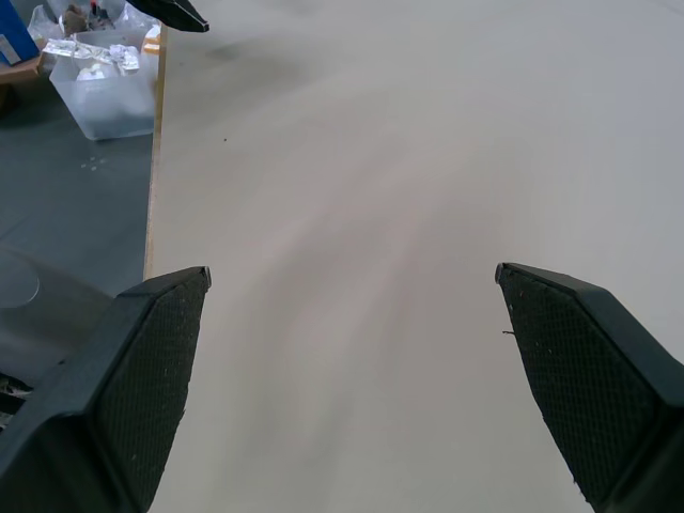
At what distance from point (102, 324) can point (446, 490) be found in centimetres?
9.1

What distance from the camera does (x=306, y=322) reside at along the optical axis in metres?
0.152

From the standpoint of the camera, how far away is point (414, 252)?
0.174 m

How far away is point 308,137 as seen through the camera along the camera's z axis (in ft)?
0.743

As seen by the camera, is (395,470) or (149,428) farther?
(395,470)

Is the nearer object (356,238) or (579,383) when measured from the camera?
(579,383)

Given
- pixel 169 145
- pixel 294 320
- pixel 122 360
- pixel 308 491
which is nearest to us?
pixel 122 360

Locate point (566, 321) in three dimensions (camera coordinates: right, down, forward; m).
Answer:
(0.041, 0.012, 0.074)

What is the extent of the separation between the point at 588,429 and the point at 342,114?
0.677 feet

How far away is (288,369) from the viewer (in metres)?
0.139

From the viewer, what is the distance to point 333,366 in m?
0.141

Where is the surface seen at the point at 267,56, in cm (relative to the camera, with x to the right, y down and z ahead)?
(-4.6, -13.6, 28.7)

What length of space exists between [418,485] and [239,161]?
165 mm

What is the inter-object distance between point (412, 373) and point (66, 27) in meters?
1.648

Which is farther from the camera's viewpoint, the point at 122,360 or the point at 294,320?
the point at 294,320

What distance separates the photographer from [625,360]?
0.061m

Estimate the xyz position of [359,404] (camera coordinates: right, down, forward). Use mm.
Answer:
(8, 47, 133)

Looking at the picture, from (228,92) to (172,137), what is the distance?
51 millimetres

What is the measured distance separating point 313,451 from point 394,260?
0.080 metres

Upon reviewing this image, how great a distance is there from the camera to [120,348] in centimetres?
6.2

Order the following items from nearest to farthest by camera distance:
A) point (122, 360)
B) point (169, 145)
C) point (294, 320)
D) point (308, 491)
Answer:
point (122, 360) < point (308, 491) < point (294, 320) < point (169, 145)

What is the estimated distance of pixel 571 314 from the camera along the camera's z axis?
0.073 m

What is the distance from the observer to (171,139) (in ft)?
0.740
